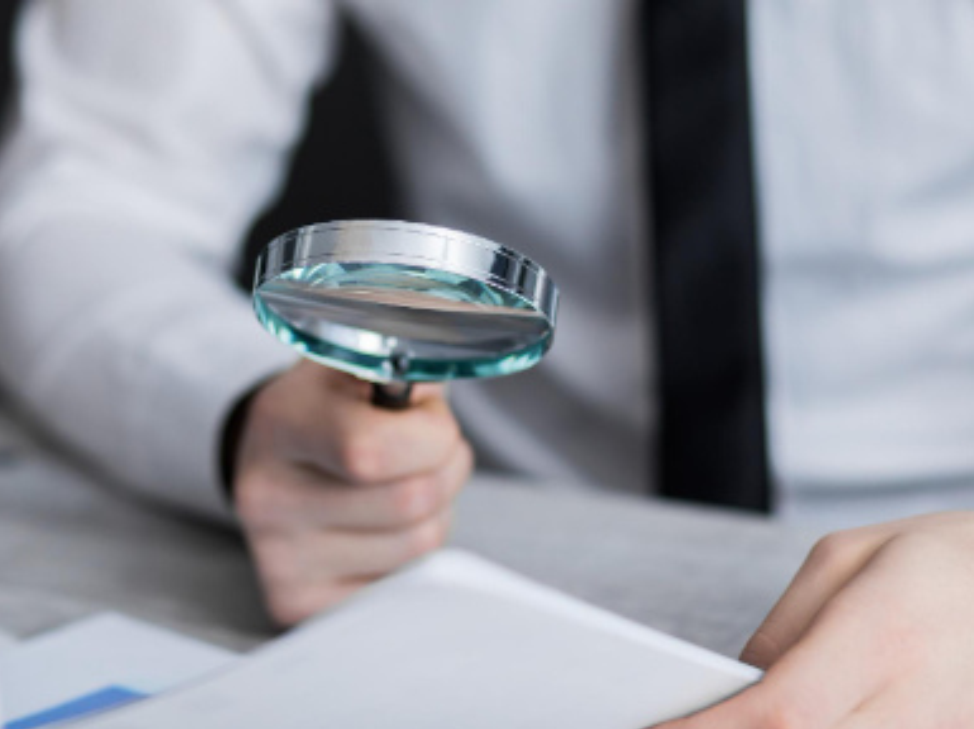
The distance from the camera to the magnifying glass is 57.5 cm.
